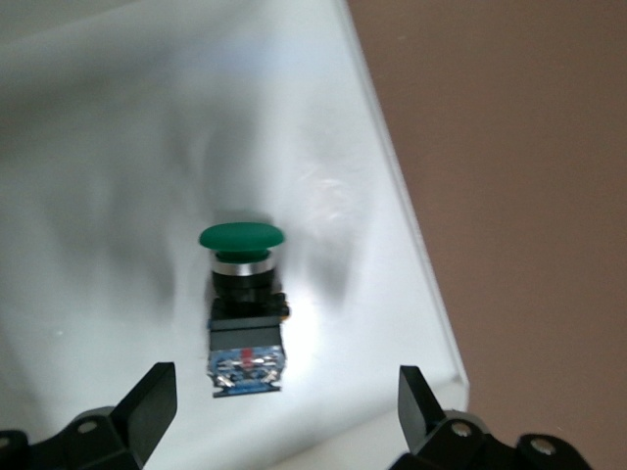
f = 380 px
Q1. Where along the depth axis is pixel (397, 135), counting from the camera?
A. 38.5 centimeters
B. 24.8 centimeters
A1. B

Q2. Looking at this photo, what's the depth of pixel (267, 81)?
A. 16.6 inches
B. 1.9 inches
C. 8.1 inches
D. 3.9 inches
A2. C

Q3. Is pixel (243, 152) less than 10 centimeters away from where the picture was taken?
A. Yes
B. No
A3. B

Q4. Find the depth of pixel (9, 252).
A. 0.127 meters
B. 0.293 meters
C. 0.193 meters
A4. C

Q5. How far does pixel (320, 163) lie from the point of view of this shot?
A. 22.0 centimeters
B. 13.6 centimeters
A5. A

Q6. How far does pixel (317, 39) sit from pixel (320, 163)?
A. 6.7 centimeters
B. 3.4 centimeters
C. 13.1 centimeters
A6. A

